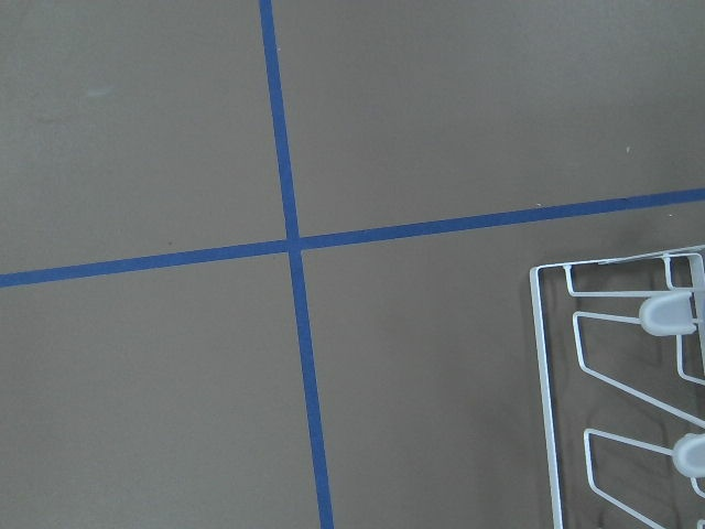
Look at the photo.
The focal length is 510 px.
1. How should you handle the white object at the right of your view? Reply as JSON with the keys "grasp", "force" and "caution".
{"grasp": "close the gripper around the straight outer wire of the frame", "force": "gentle but firm", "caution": "avoid snagging the fingers in the bent inner wires"}
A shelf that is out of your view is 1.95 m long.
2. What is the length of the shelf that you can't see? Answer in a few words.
1.95 m
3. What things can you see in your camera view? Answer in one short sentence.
I can see a white wire rack with pale rounded pads, and a grey surface marked with crossing blue lines.
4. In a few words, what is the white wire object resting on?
The grey surface
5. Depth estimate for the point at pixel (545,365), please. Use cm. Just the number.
39.5
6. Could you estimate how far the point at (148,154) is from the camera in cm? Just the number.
41.7
